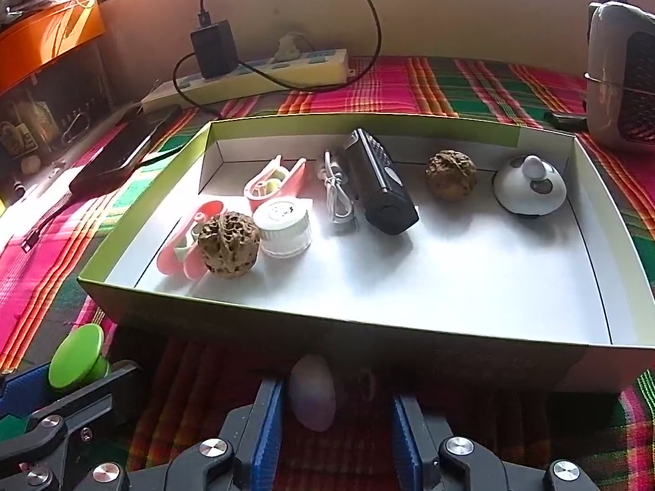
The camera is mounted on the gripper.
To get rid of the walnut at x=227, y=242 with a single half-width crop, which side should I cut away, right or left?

left

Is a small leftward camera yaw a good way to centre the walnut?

yes

